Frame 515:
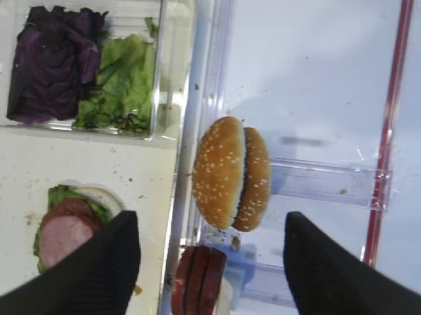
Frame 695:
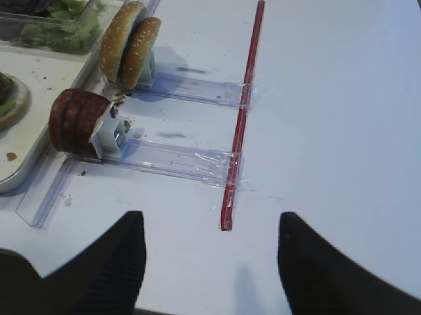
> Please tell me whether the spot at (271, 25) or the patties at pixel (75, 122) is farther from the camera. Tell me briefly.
It's the spot at (271, 25).
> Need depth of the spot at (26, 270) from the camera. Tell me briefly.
10.6 inches from the camera.
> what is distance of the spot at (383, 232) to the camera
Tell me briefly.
The camera is 12.0 inches from the spot at (383, 232).
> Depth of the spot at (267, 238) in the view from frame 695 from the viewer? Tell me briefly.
11.6 inches.
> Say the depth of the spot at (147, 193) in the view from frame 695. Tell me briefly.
The depth is 12.4 inches.
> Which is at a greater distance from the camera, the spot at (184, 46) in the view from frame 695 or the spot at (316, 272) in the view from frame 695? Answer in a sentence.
The farther one is the spot at (184, 46) in the view from frame 695.
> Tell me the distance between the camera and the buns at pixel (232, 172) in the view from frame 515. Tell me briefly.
I'd estimate 9.0 inches.
